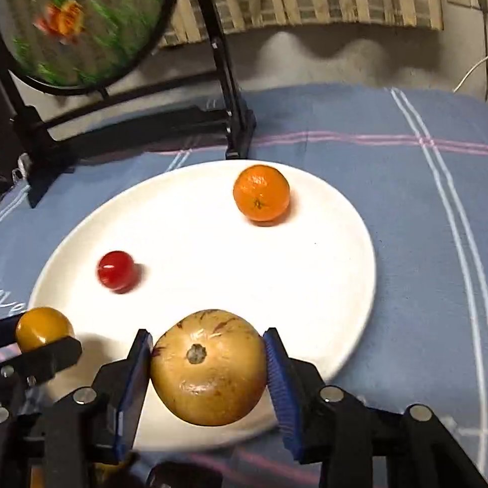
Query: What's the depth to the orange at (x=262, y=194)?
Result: Approx. 22.6 cm
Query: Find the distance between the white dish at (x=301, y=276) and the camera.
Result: Approx. 20.4 cm
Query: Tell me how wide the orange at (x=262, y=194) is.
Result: Approx. 4.6 cm
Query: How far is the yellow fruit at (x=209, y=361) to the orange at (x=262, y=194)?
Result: Approx. 15.6 cm
